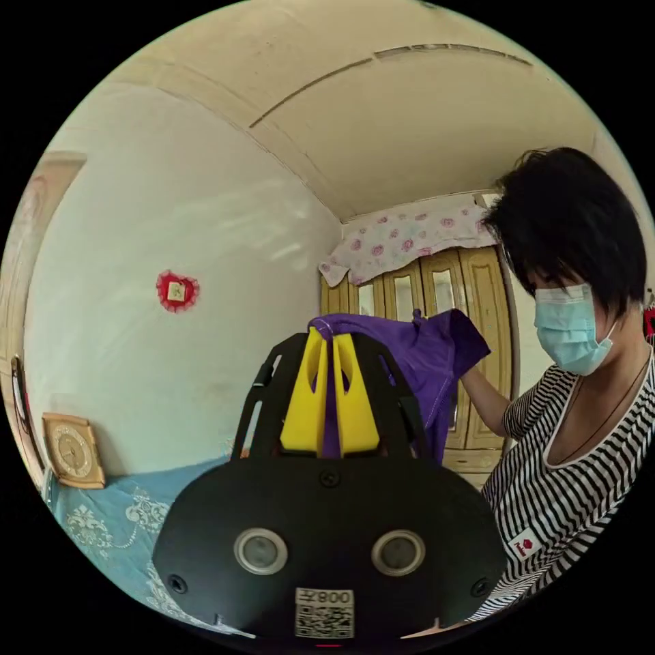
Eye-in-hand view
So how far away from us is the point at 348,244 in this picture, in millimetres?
Maybe 2229mm.
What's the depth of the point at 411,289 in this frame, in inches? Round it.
Roughly 75in.
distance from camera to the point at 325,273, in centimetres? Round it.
The depth is 229cm.
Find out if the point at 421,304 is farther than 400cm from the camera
no
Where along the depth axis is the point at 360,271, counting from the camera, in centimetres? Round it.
The camera is 208cm from the point at 360,271.
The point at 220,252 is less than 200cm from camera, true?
yes
